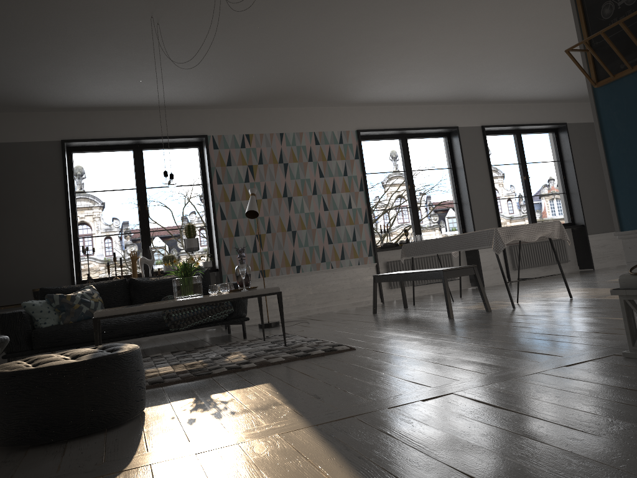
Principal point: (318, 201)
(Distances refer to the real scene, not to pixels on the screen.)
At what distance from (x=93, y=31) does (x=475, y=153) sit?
245 inches

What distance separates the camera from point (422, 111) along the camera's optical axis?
349 inches

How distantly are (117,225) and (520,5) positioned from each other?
34417mm

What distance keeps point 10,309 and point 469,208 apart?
6591 millimetres

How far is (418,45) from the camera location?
6.34m

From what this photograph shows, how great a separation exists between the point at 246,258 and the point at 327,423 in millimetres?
5420

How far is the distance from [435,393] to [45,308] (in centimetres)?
420

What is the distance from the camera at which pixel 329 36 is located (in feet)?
18.9

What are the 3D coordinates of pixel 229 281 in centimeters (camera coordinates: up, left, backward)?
(-107, 119, -737)

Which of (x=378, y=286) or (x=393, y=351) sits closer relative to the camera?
(x=393, y=351)

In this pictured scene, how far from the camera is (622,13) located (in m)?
2.89

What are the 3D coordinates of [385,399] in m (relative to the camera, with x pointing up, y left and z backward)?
(-0.88, -0.30, -2.44)

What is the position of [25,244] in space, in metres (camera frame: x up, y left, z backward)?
(-0.52, 3.52, -6.61)

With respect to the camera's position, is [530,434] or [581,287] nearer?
[530,434]

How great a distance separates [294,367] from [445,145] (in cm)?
657

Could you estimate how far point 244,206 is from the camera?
7603mm

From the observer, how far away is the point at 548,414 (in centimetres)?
193

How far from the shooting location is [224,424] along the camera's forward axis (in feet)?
7.74

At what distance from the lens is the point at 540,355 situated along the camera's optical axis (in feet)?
9.63

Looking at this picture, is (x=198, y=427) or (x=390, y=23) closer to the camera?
(x=198, y=427)

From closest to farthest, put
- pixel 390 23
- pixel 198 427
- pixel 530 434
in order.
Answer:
pixel 530 434, pixel 198 427, pixel 390 23

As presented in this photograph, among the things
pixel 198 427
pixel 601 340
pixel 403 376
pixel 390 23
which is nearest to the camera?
pixel 198 427

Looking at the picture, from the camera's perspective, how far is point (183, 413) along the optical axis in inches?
105
